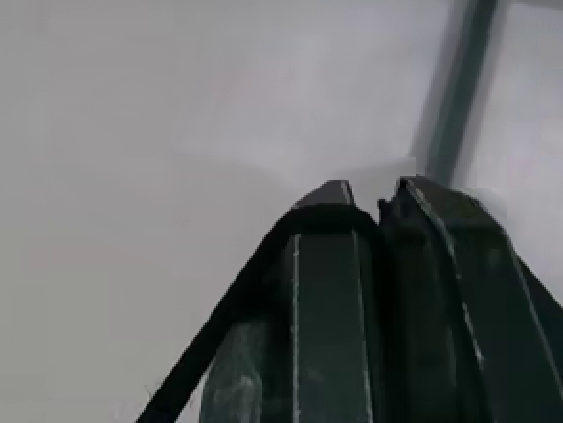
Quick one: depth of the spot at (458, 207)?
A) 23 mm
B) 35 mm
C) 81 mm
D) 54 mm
C) 81 mm
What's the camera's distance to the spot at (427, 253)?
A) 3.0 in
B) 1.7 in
A) 3.0 in
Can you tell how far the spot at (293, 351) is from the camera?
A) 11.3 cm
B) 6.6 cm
B) 6.6 cm
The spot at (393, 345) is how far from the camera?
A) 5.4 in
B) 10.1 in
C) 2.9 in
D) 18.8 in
C) 2.9 in
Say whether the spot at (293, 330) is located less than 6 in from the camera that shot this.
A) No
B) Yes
B) Yes
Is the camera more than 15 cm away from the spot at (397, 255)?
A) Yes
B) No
B) No
